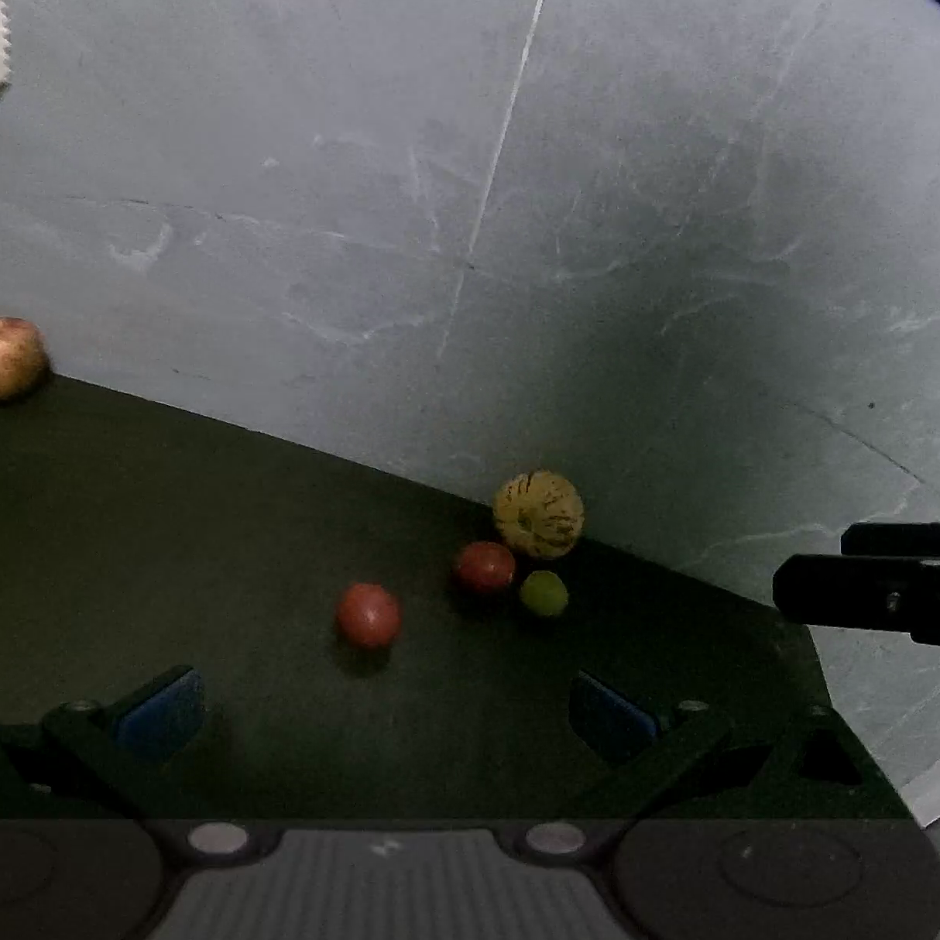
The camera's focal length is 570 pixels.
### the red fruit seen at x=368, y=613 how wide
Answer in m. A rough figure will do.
Approx. 0.03m

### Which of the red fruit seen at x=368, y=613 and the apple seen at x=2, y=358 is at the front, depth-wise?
The red fruit

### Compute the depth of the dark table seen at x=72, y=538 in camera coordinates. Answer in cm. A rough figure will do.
Approx. 27cm

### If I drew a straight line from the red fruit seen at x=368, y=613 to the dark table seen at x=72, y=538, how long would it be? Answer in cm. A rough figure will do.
Approx. 16cm

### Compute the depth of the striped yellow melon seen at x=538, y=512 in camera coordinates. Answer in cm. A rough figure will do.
Approx. 31cm

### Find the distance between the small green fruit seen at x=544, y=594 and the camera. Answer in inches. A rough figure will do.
Approx. 11in

